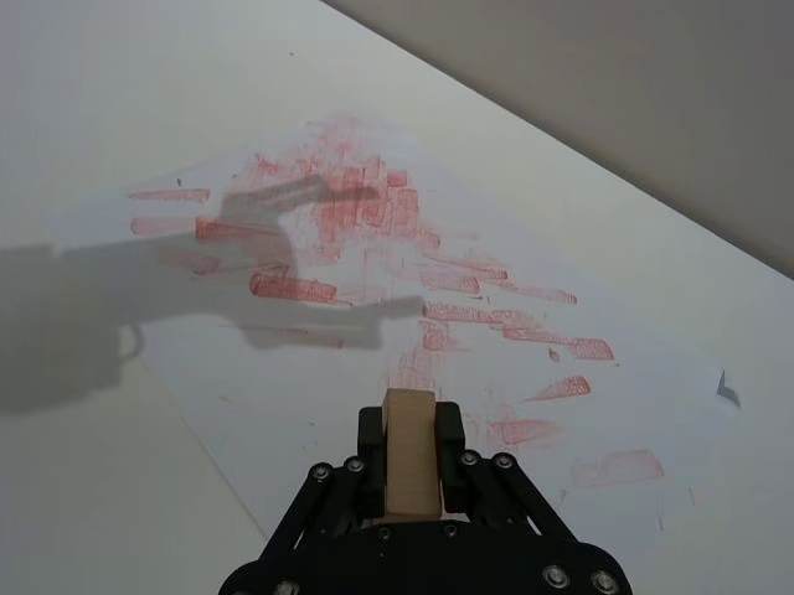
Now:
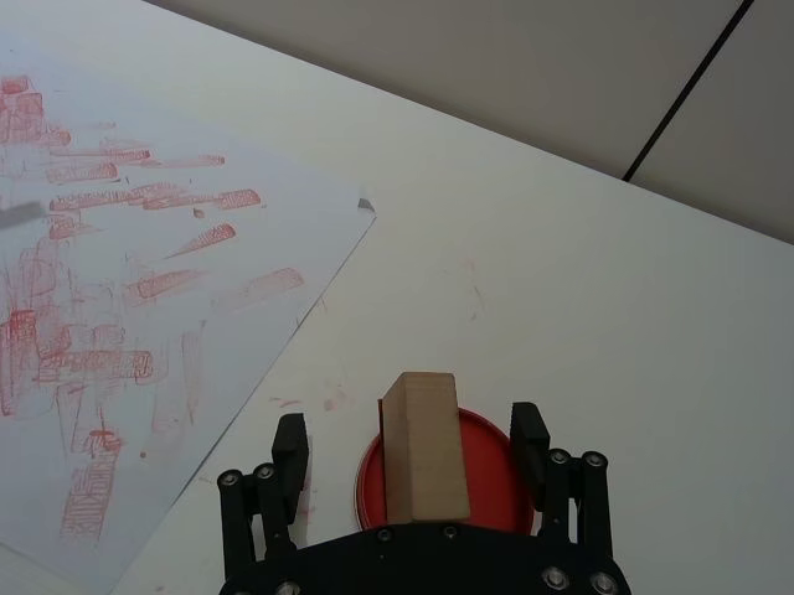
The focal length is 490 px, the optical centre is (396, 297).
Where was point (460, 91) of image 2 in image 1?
out of view
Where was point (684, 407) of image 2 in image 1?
out of view
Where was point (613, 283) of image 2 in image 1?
out of view
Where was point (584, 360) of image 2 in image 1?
out of view
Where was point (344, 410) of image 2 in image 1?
out of view
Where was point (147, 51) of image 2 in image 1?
[506, 164]
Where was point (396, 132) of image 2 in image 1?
[755, 310]
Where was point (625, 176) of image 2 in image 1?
out of view
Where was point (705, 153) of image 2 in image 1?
out of view
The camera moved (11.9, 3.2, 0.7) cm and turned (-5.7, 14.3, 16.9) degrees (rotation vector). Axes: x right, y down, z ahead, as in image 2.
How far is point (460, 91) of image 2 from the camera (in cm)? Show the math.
Match in image 1: out of view, so can't triangulate
Depth by eye ≈ 31.6 cm
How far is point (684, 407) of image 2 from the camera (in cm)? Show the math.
Match in image 1: out of view, so can't triangulate
Depth by eye ≈ 22.8 cm
